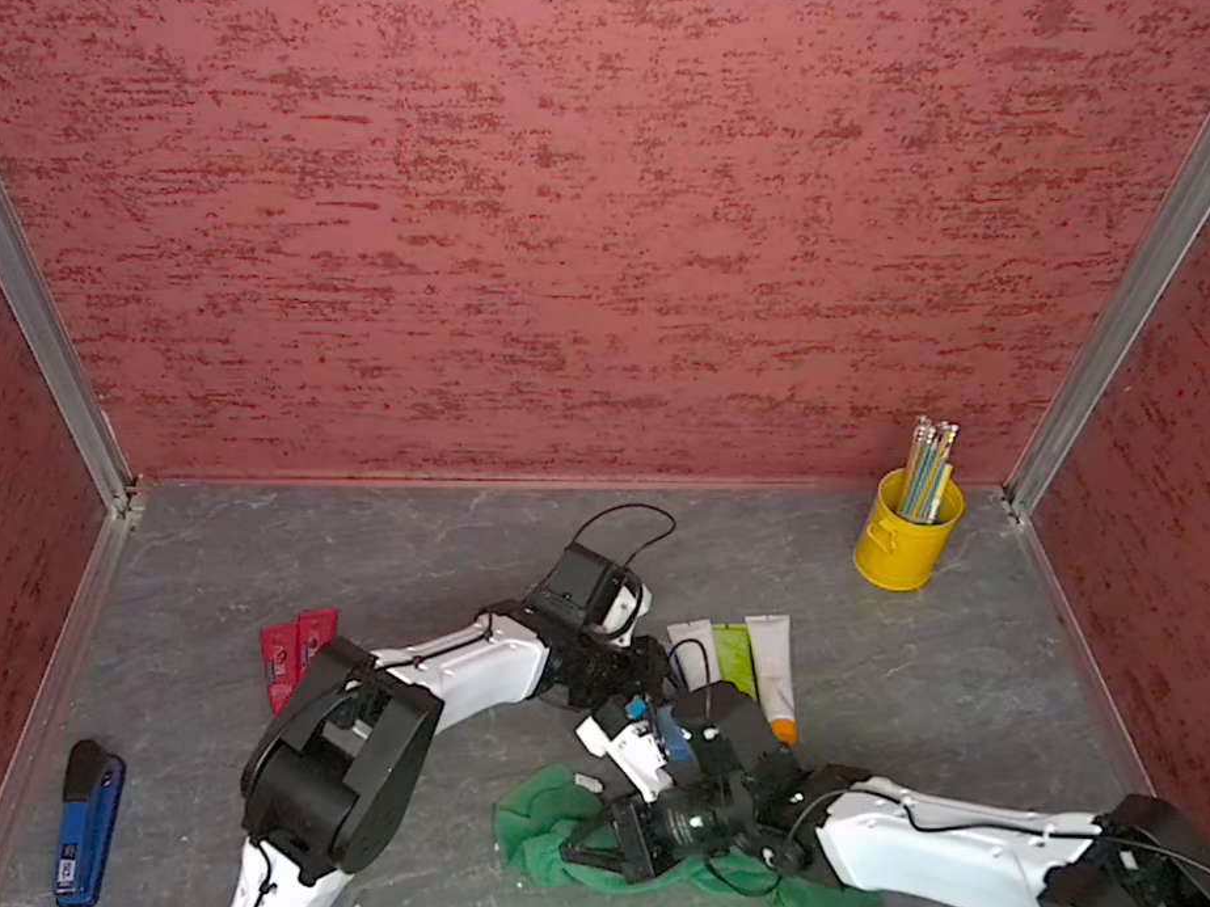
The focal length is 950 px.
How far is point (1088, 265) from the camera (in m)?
1.026
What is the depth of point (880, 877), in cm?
61.3
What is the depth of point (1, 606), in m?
1.018
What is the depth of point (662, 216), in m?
0.968
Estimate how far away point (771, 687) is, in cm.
101.9
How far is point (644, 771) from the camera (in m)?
0.799
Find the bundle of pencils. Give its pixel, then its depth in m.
(935, 442), 1.054 m
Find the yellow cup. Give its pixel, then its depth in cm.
(896, 552), 108.1 cm
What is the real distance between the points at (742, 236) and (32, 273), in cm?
75.4
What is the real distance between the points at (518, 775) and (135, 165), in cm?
71.7
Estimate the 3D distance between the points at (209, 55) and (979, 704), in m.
1.005
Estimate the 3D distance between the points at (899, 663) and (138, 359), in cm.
95.0
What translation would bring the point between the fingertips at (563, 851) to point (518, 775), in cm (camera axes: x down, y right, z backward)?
-3.8, -4.1, -13.7
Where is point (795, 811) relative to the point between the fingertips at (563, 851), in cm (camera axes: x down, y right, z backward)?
-7.9, 15.6, 17.6
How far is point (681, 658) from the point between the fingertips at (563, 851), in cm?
30.0
